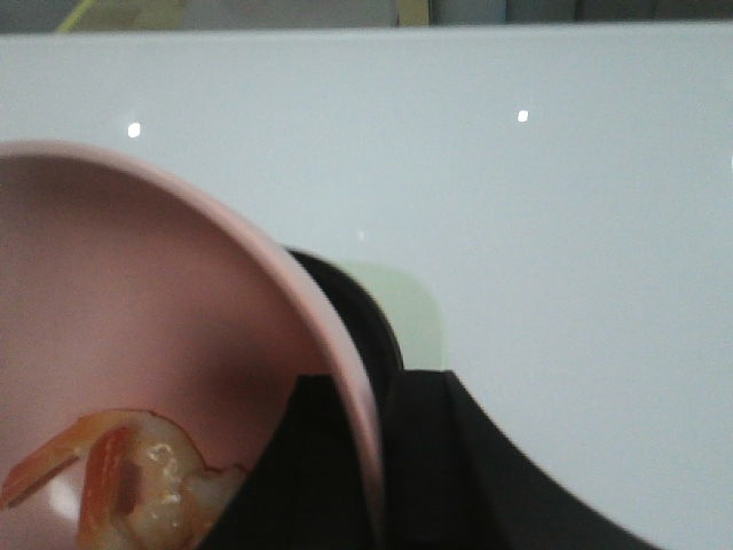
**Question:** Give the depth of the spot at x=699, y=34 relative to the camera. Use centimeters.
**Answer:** 49.0

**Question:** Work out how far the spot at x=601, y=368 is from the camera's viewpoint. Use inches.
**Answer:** 12.5

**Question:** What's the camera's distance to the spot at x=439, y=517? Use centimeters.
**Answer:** 8.0

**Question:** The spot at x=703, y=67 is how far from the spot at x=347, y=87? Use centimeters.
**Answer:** 29.5

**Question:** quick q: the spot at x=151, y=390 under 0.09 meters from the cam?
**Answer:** no

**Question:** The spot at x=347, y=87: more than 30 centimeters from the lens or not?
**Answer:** yes

